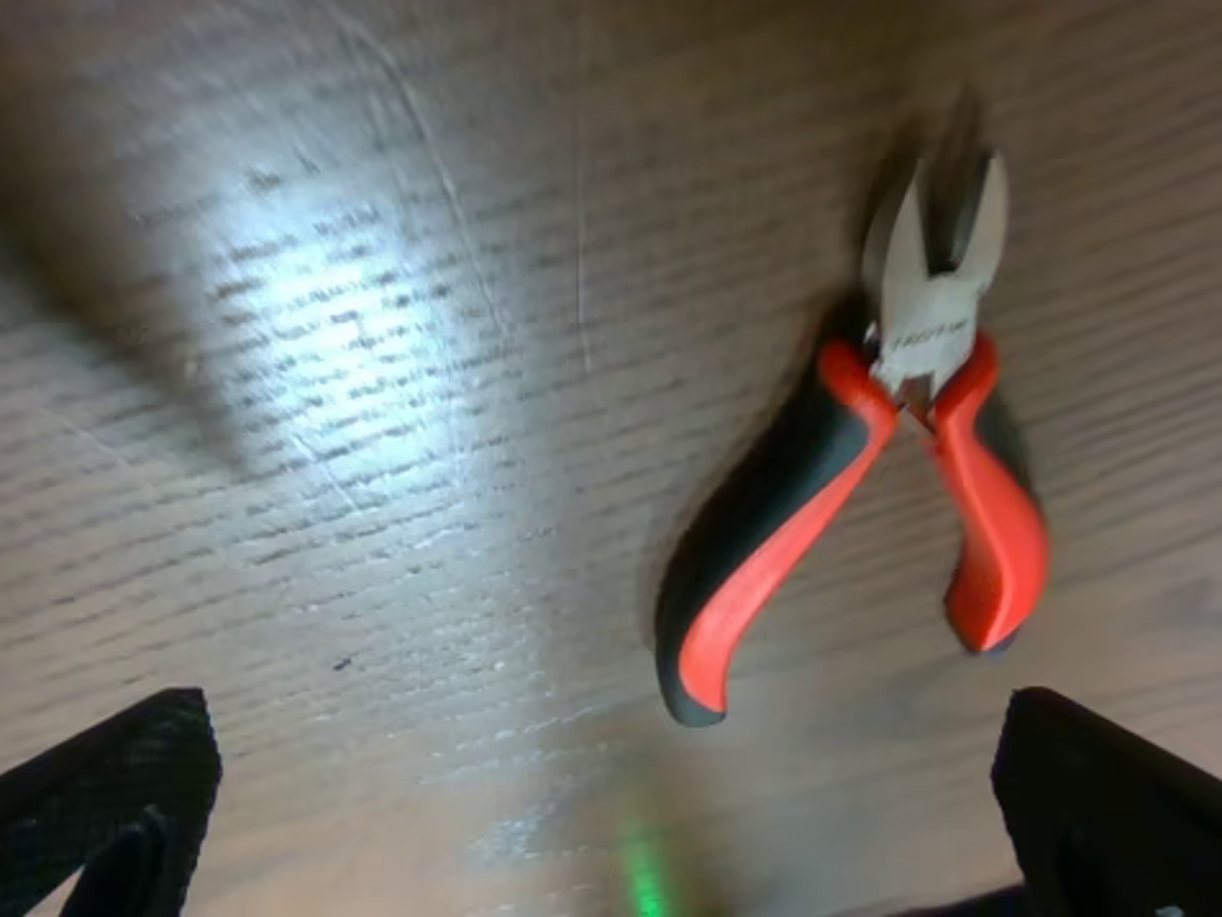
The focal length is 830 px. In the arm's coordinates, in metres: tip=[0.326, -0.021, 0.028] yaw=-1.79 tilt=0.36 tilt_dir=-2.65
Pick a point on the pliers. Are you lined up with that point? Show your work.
Pliers: pixel (905, 367)
Going straight down, the gripper lands at: (535, 512)
Gap right in the image ~ 0.049 m
Gap up in the image ~ 0.025 m
Image right, in the arm's axes = (cos(yaw), sin(yaw)) = (cos(-1.79), sin(-1.79)) = (-0.217, -0.976)
Image up, in the arm's axes = (-sin(yaw), cos(yaw)) = (0.976, -0.217)
Move = gap right * image right + gap up * image up = 0.049 * (-0.217, -0.976) + 0.025 * (0.976, -0.217) = (0.014, -0.053) m
New position = tip + move = (0.326, -0.021) + (0.014, -0.053) = (0.340, -0.074) m
Length of the move = sqrt(0.014**2 + (-0.053)**2) = 0.055 m
Lined up (within 0.02 m)? 0.055 >= 0.02, so no
